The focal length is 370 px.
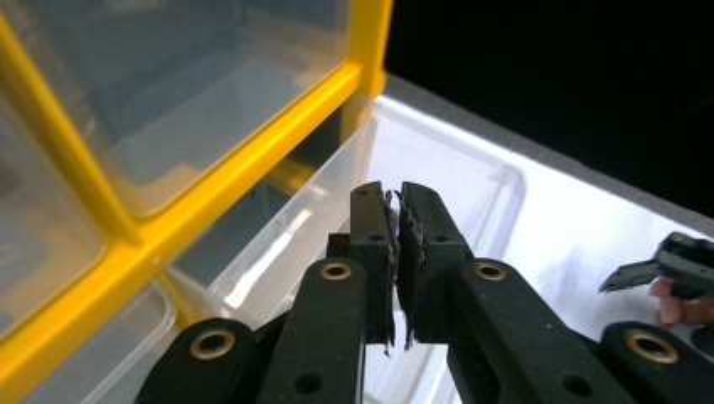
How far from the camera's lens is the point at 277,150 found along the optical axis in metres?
0.137

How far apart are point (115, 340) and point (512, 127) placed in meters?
1.406

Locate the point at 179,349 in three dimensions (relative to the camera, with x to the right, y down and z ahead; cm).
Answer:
(-2.7, 2.3, 5.6)

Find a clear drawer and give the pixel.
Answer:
(470, 172)

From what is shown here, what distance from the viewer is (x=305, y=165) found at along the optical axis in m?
0.243

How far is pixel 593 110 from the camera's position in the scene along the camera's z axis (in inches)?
44.33

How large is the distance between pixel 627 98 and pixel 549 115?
21.5cm

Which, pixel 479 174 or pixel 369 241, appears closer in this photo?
pixel 369 241

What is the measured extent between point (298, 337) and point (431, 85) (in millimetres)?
1448

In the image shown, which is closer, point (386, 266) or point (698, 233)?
point (386, 266)

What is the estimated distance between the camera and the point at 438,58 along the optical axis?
1.304m

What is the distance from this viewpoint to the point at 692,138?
1030 mm

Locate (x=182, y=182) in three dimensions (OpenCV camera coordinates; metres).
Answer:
(-0.053, -0.006, 0.111)

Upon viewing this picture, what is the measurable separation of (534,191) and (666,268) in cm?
17.2

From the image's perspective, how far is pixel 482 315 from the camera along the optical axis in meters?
0.063

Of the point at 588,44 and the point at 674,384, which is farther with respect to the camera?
the point at 588,44

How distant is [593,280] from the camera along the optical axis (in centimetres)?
36.3

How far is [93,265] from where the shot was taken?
0.095 metres
